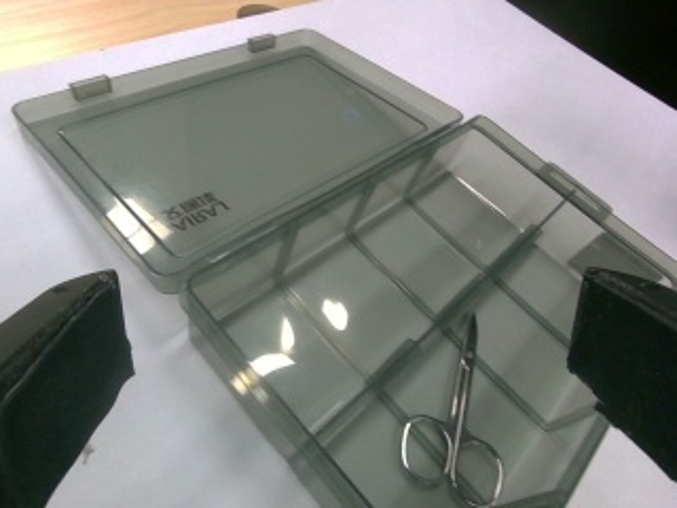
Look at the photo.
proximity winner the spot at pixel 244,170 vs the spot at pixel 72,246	The spot at pixel 72,246
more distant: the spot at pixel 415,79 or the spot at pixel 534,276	The spot at pixel 415,79
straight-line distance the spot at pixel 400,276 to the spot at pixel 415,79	18.2 cm
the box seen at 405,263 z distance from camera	23.7 cm
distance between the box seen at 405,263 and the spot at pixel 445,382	6.2 cm
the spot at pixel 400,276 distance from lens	23.1 cm
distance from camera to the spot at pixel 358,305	21.4 cm
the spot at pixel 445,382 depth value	20.4 cm
